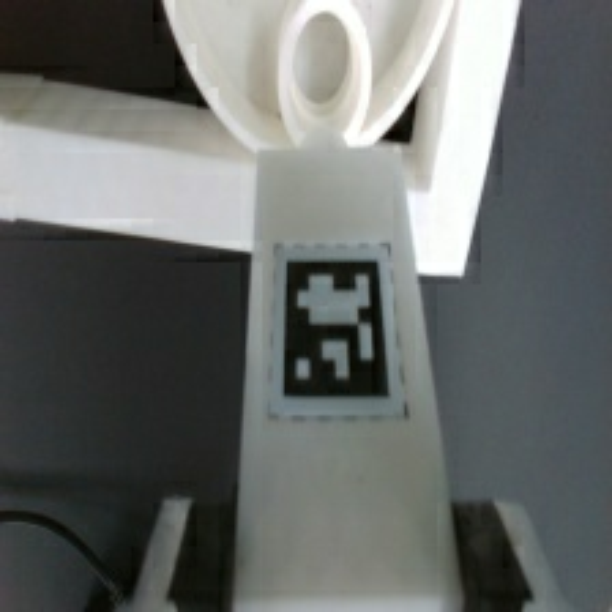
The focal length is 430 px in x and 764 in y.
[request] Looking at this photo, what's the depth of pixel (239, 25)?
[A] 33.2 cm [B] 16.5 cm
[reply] B
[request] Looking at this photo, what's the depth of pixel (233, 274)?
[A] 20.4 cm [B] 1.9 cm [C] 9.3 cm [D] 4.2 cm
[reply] A
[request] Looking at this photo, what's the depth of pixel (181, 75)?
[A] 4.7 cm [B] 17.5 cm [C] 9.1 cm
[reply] B
